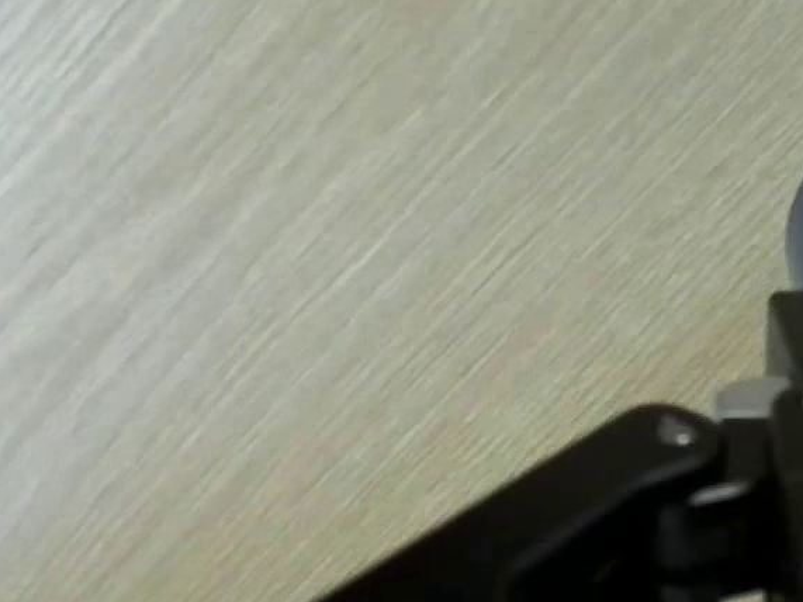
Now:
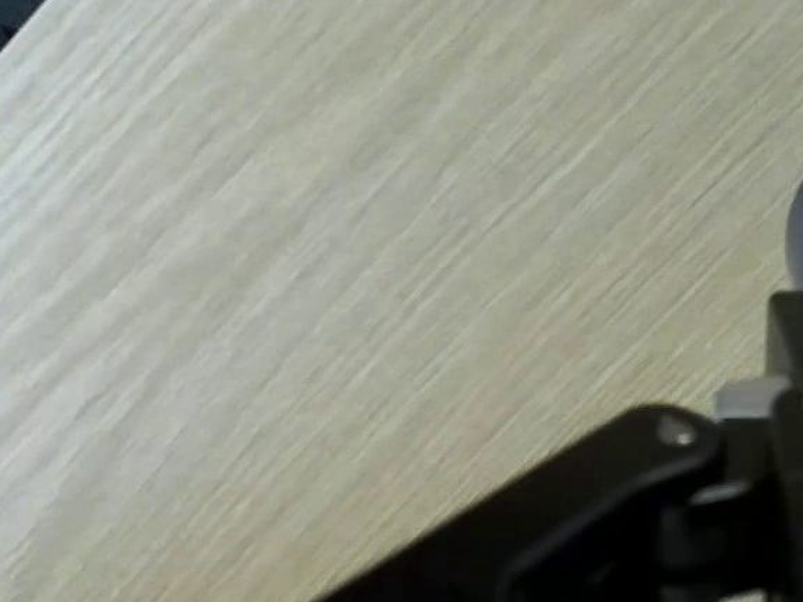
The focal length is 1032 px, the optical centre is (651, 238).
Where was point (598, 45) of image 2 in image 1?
[377, 160]
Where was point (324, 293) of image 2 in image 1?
[151, 372]
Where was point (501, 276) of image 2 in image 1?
[307, 356]
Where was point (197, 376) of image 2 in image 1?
[47, 442]
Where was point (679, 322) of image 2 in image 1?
[470, 393]
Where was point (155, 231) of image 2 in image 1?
out of view
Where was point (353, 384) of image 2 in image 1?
[185, 447]
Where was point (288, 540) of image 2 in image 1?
[140, 576]
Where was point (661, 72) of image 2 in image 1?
[436, 182]
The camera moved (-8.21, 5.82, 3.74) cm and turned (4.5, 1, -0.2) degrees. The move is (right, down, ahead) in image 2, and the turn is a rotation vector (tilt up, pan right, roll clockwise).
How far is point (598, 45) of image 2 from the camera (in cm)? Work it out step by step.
In image 1: (377, 160)
Lens distortion: small
Corrected for the turn = (377, 160) rotated by (-4.5, -1, 0.2) degrees = (359, 240)
Disparity in x = 359 - 598 = -239 px
Pixels from centre = 359 - 651 = -292 px
Depth = (focal length * move right - pixels from centre * move ahead) / disparity = (1032 * (-8.21) - (-292) * 3.74) / (-239) = (-8472.72 - (-1092.08)) / (-239) = -7380.64 / (-239) = 30.9 cm
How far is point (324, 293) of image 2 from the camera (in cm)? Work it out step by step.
In image 1: (151, 372)
Lens distortion: small
Corrected for the turn = (151, 372) rotated by (-4.5, -1, 0.2) degrees = (121, 455)
Disparity in x = 121 - 324 = -203 px
Pixels from centre = 121 - 651 = -530 px
Depth = (focal length * move right - pixels from centre * move ahead) / disparity = (1032 * (-8.21) - (-530) * 3.74) / (-203) = (-8472.72 - (-1982.2)) / (-203) = -6490.52 / (-203) = 32.0 cm
